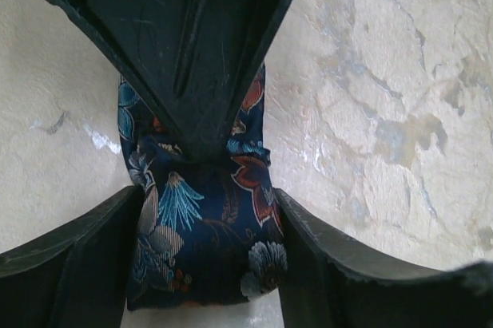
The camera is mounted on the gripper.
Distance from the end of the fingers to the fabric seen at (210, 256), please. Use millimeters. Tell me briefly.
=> The distance separating the fabric seen at (210, 256) from the fingertips is 41mm.
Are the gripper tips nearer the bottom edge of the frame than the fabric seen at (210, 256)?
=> No.
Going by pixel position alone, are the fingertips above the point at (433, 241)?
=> Yes.
